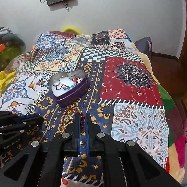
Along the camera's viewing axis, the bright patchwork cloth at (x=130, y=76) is 24.1 centimetres out.
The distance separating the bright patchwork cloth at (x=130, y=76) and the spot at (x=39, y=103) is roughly 24.7 centimetres.
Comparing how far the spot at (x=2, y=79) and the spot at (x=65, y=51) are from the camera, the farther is the spot at (x=2, y=79).
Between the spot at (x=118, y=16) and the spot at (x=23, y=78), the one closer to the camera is the spot at (x=23, y=78).
